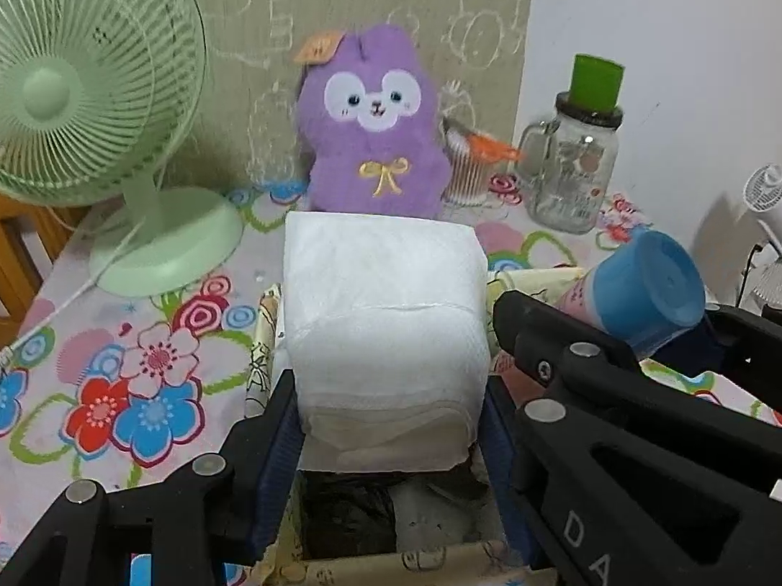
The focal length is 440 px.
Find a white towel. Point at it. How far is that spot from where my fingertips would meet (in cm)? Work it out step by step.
Where the fingertips would meet: at (387, 383), depth ≈ 13.1 cm
White towel: at (385, 337), depth ≈ 11.2 cm
Forward = object depth − fingertip depth = 11.2 − 13.1 = -1.9 cm
Right of the fingertips ≈ 0.0 cm
Down from the fingertips ≈ -1.7 cm
Distance = √(forward² + right² + down²) = √((-1.9)² + 0.0² + (-1.7)²) = 2.5 cm
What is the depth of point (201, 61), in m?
0.261
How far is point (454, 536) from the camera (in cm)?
21.9
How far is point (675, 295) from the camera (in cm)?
8.7
